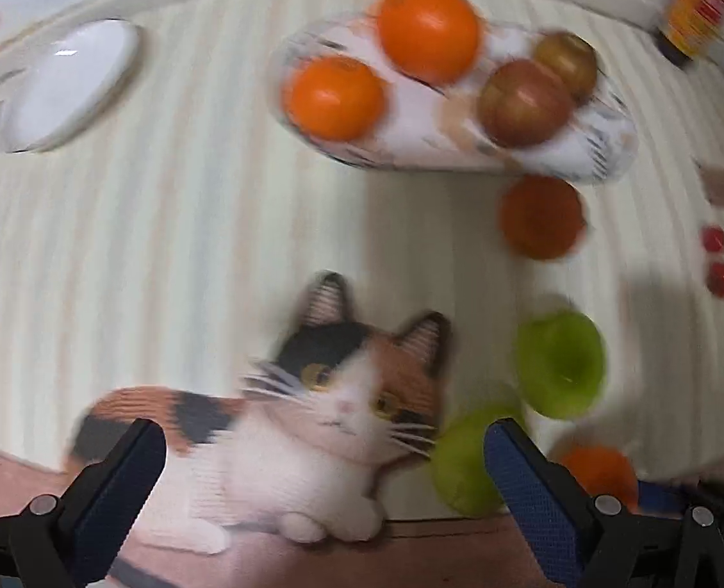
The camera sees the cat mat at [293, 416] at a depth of 22cm.
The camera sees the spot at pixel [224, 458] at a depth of 21cm.
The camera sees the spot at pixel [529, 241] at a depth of 20cm.
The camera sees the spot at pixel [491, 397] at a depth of 22cm.
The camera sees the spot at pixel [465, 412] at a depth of 22cm.
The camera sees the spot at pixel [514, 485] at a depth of 9cm.
